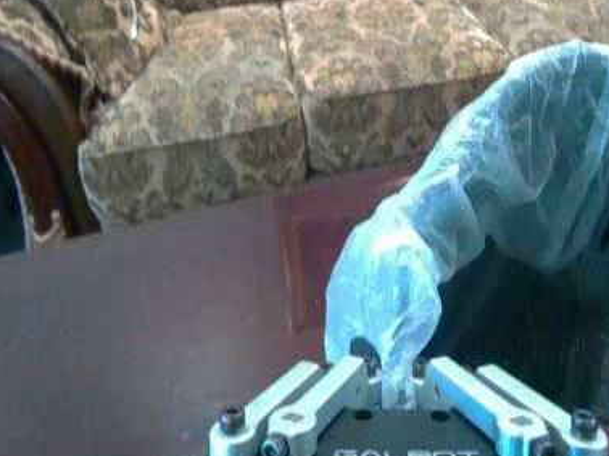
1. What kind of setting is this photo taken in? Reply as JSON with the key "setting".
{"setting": "indoors, near a sofa"}
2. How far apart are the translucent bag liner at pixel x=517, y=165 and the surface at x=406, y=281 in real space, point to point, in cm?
8.8
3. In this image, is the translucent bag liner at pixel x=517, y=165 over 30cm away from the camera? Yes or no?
no
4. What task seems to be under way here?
Handling a thin plastic bag or liner
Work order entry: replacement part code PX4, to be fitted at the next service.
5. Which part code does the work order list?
PX4
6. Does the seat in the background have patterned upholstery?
Yes, its cushions have an ornate pattern.
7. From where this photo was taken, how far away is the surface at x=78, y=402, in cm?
67.4
